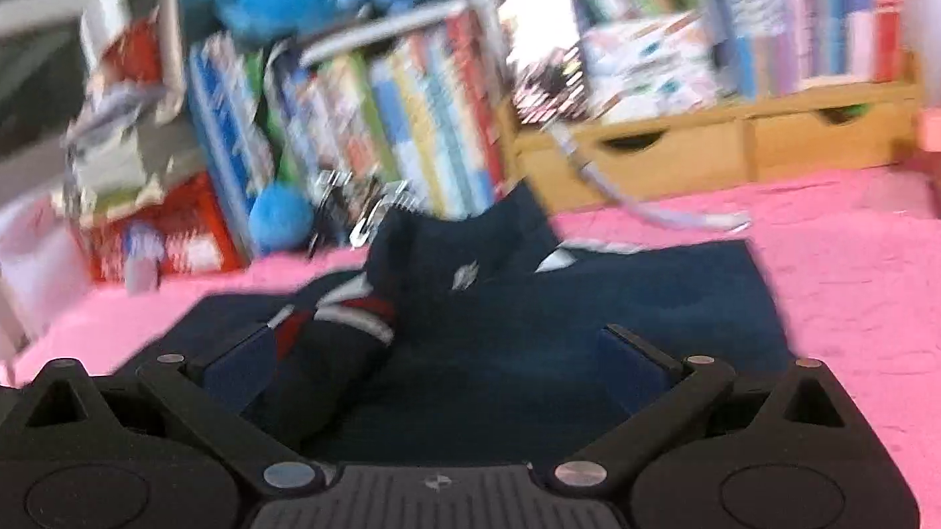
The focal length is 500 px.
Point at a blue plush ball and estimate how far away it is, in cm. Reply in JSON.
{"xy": [280, 217], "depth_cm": 52.4}
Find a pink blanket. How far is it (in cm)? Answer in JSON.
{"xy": [863, 283], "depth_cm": 25.3}
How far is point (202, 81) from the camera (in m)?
0.530
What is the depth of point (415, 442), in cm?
24.9
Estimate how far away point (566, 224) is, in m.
0.467
